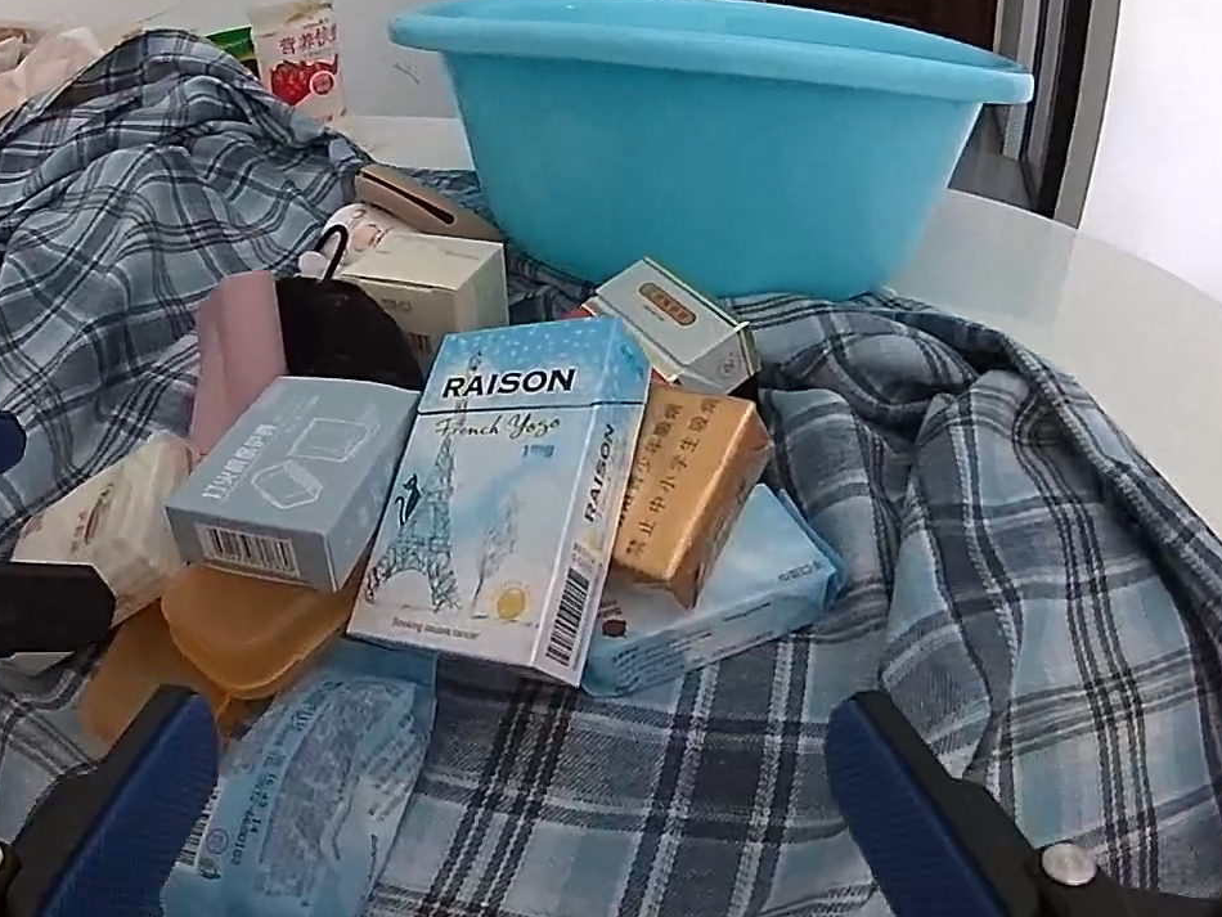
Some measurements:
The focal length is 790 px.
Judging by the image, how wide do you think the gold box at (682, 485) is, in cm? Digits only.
2.9

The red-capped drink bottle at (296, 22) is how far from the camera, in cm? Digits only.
48.7

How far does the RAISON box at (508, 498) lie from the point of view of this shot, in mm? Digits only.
180

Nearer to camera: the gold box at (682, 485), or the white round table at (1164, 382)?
gold box

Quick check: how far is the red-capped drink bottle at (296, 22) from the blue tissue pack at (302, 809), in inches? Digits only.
20.9

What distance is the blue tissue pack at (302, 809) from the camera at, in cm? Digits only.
15.3

